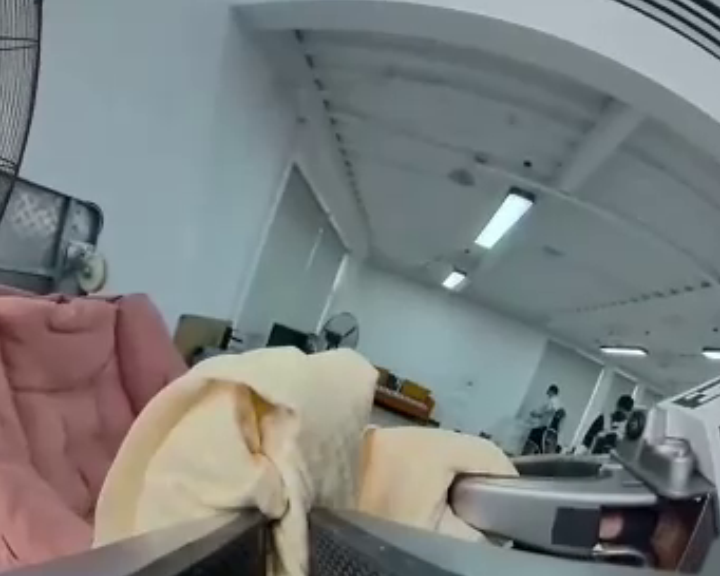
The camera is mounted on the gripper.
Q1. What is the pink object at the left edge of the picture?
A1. A padded chair.

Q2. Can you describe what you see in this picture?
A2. A tilted view of a large white-walled room shows cream-coloured fabric up close in front of your gripper, a pink padded chair to the left, and people in the background on the right.

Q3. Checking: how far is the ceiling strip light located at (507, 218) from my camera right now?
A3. 2.81 metres.

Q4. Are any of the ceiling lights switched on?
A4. Yes, they are lit.

